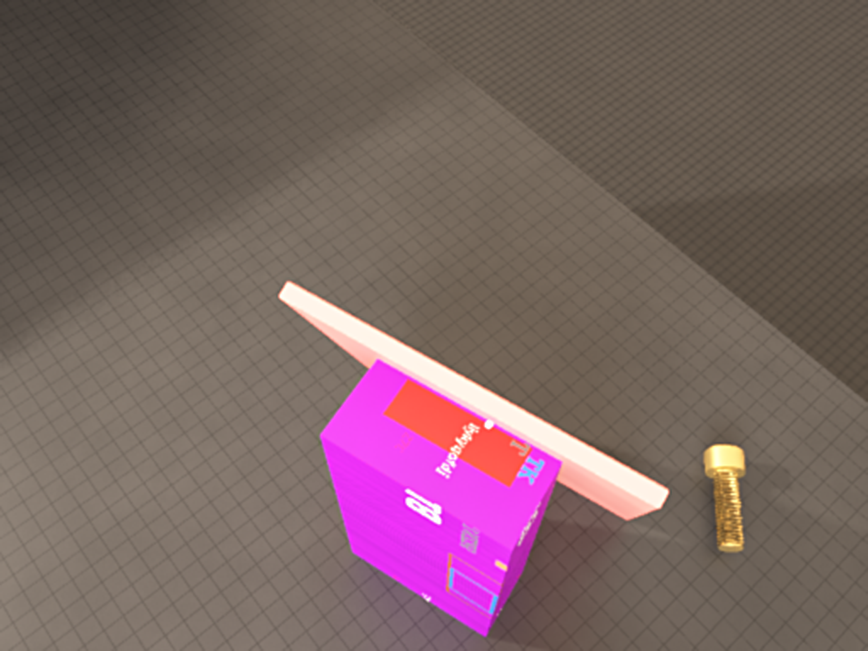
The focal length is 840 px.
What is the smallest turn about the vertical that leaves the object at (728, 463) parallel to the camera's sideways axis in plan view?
about 84°
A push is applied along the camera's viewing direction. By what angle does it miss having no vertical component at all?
about 59°
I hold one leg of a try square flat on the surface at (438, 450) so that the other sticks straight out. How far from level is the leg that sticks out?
about 90°
